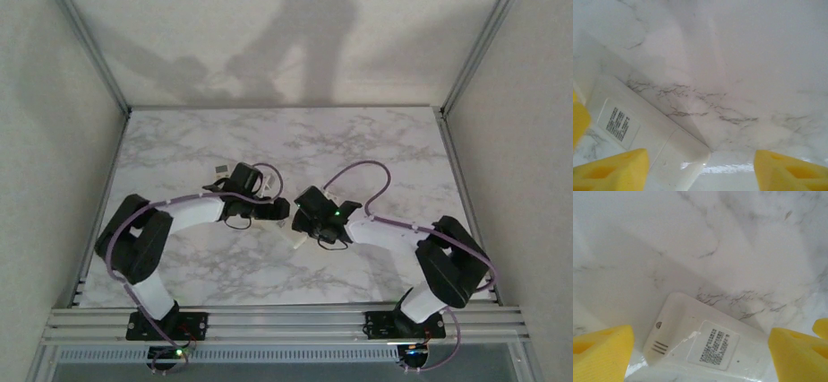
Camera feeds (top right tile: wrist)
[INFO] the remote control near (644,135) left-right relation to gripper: Left
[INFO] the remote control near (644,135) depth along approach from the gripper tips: 4 centimetres
